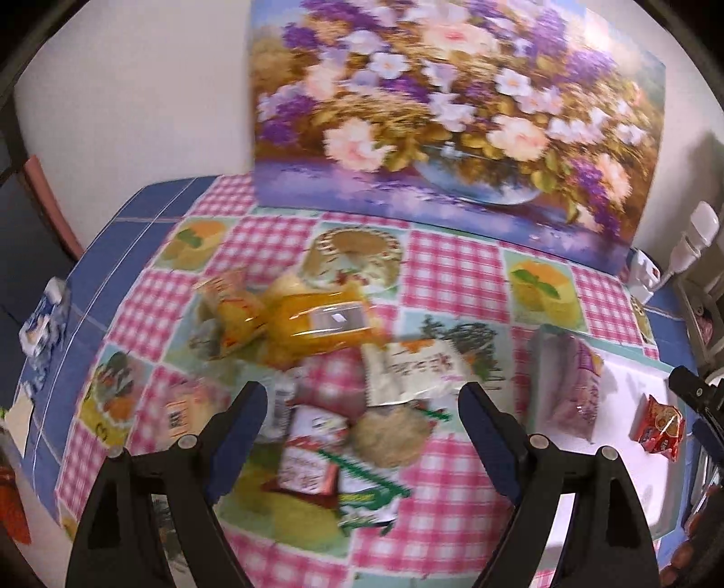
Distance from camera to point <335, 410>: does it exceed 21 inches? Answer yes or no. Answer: No.
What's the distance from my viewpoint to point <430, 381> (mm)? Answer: 207 millimetres.
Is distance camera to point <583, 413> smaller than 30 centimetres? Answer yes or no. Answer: Yes.
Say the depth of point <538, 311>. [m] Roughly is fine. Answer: 0.27 metres.
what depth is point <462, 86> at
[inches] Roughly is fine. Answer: 9 inches.
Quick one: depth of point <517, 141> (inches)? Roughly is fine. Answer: 10 inches.
